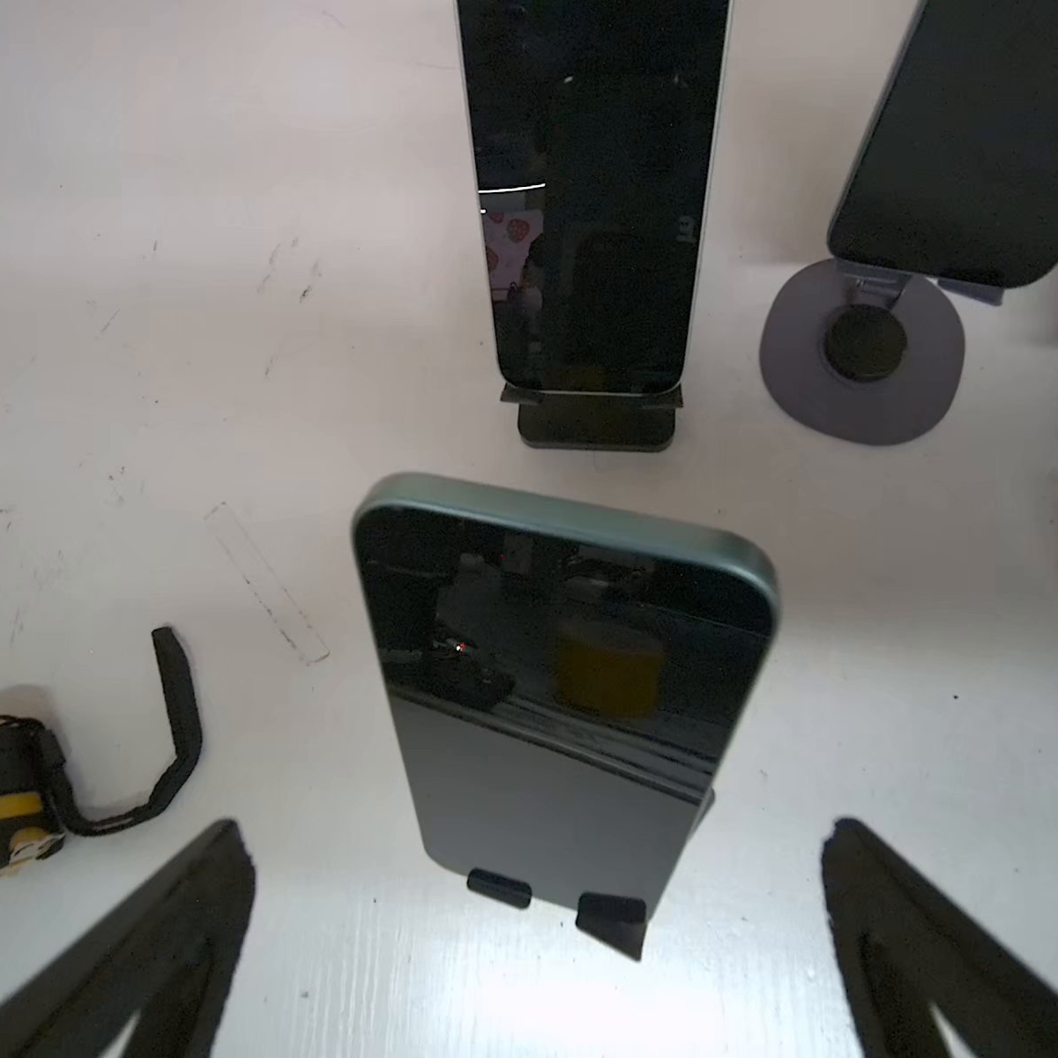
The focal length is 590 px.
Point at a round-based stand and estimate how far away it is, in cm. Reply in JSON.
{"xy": [860, 365], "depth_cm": 25.6}
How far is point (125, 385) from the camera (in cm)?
30.7
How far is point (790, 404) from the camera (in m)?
0.261
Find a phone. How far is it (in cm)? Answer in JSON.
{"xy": [572, 629], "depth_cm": 10.1}
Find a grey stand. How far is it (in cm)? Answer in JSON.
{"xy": [560, 420], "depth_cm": 26.5}
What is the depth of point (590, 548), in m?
0.089
